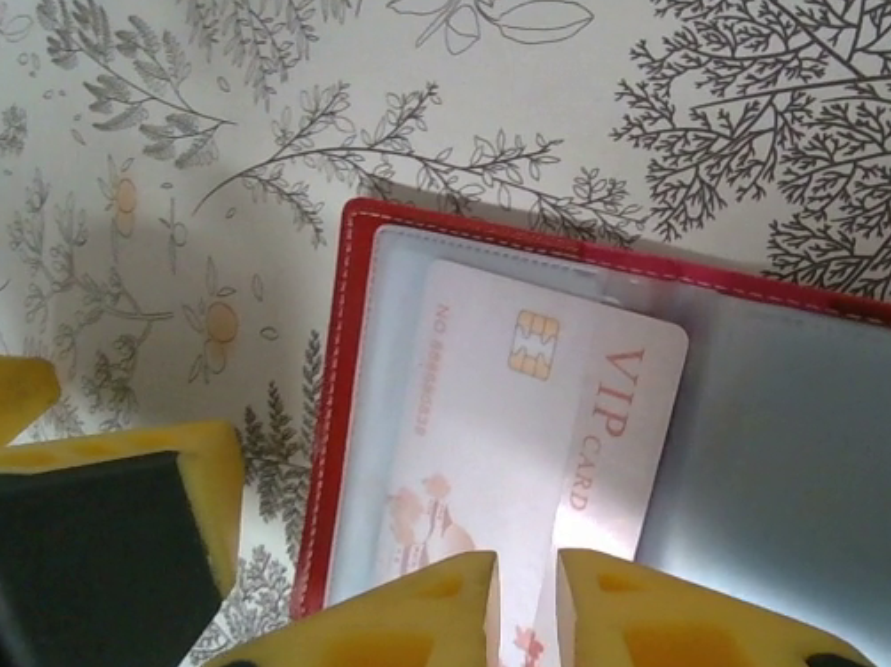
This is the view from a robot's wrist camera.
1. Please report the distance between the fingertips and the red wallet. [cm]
5
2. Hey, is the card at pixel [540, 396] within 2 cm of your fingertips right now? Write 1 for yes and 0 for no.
0
